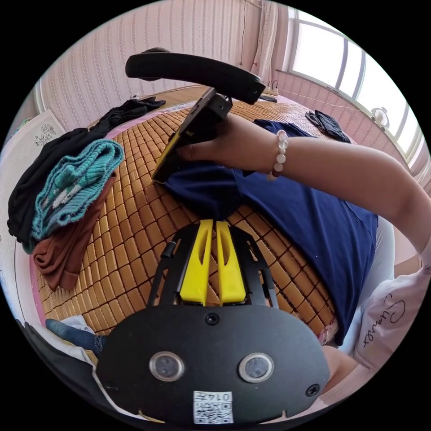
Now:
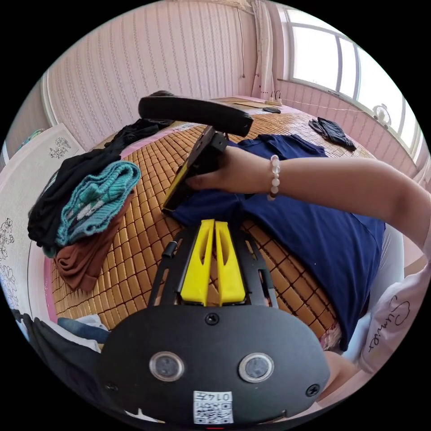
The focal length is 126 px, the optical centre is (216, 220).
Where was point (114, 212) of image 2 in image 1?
[92, 197]
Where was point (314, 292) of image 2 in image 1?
[315, 287]
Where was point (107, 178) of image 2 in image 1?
[86, 159]
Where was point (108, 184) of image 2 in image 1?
[86, 166]
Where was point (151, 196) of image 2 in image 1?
[135, 179]
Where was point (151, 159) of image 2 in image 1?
[137, 140]
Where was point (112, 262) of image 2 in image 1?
[93, 256]
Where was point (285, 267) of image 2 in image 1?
[286, 261]
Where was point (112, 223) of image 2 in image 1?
[90, 211]
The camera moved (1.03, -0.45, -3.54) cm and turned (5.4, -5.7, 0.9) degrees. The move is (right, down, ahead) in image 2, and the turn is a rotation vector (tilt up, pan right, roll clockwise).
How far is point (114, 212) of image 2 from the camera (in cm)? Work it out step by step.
Same point in image 1: (92, 197)
Lens distortion: too large to triangulate
Estimated depth: about 22.9 cm
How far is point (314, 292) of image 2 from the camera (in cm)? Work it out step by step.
Same point in image 1: (315, 287)
Lens distortion: too large to triangulate
Estimated depth: about 17.2 cm
